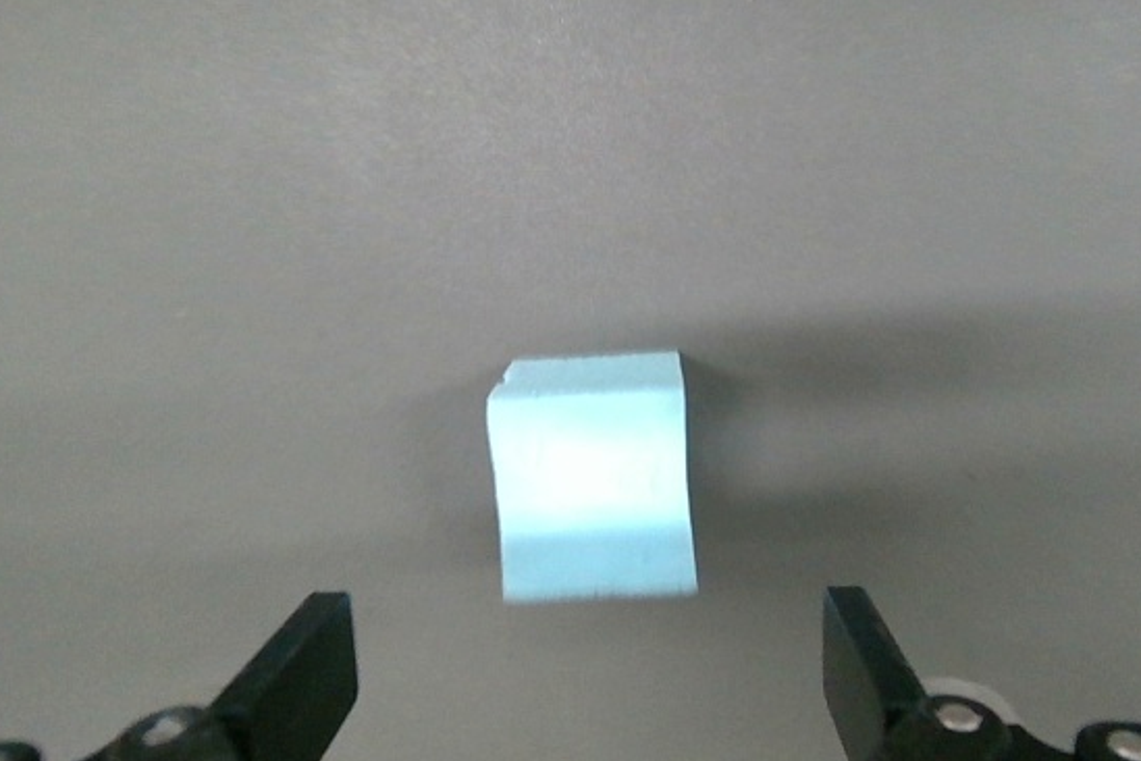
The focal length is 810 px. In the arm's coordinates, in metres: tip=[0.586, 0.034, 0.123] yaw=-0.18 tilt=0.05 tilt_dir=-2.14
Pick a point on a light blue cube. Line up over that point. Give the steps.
Light blue cube: at (587, 431)
Where the gripper would land: (611, 522)
Error right in the image ≈ -0.006 m
Error up in the image ≈ 0.027 m
Image right, in the arm's axes = (cos(yaw), sin(yaw)) = (cos(-0.18), sin(-0.18)) = (0.984, -0.179)
Image up, in the arm's axes = (-sin(yaw), cos(yaw)) = (0.179, 0.984)
Move = error right × image right + error up × image up = -0.006 × (0.984, -0.179) + 0.027 × (0.179, 0.984) = (-0.001, 0.028) m
Target = tip + move = (0.586, 0.034) + (-0.001, 0.028) = (0.585, 0.062) m
Distance to move = √((-0.001)² + 0.028²) = 0.028 m
Lined up already (within 0.02 m)? 0.028 ≥ 0.02, so no
